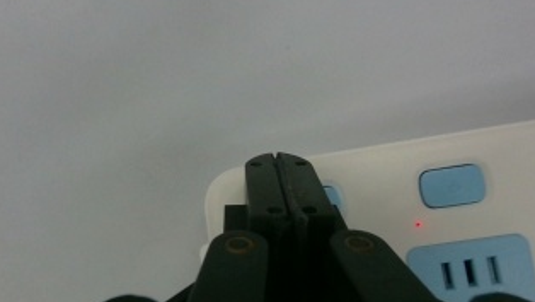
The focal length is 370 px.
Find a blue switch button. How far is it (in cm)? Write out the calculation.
Pixel: (452, 185)
Endpoints: (419, 191), (485, 180)
Size in the image = √((485 - 419)² + (191 - 180)²) = 67 px
Real size ≈ 1.9 cm
Distance from the camera = focal length · real size / size in the image = 370 · 1.9 / 67 = 10.5 cm
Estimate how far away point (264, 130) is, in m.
0.146
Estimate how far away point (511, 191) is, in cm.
10.5
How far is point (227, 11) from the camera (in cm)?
15.2
